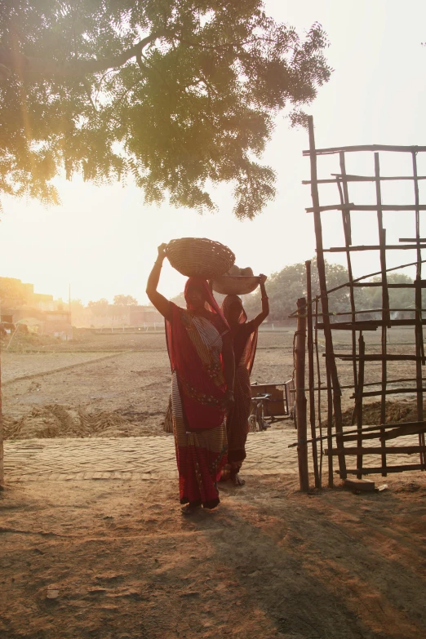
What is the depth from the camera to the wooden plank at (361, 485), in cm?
469.5
